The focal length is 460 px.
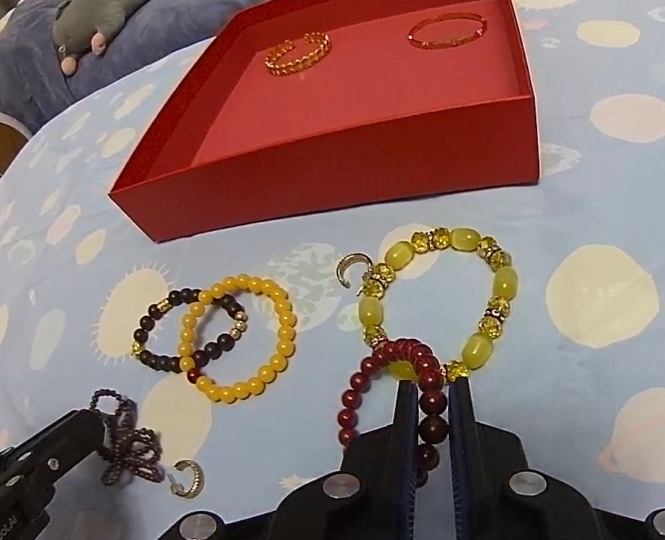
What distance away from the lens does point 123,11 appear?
1023 millimetres

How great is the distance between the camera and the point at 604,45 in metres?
0.25

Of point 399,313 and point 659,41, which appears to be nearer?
point 399,313

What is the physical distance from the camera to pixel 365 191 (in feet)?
0.74

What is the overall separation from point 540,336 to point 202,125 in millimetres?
297

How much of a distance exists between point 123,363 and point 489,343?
7.84 inches

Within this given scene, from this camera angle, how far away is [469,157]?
197mm

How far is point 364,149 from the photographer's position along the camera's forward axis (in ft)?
0.67

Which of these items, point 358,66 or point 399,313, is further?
point 358,66

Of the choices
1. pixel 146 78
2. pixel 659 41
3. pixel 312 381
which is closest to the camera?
pixel 312 381

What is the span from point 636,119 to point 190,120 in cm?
30.5

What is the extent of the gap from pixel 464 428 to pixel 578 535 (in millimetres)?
41

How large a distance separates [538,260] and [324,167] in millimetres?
107

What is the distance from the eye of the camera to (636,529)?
0.195ft

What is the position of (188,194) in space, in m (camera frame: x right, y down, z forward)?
(-0.081, -0.041, 0.247)

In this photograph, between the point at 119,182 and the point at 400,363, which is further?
the point at 119,182

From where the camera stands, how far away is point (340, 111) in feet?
0.98

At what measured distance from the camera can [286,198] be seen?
240 millimetres

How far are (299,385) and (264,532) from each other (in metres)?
0.12

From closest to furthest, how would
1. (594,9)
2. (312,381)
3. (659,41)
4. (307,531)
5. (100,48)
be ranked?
(307,531), (312,381), (659,41), (594,9), (100,48)

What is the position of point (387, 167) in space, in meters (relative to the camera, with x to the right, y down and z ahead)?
(0.024, -0.048, 0.211)

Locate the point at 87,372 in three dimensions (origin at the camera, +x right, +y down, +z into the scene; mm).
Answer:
(-155, 60, 255)

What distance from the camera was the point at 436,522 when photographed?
0.14 m
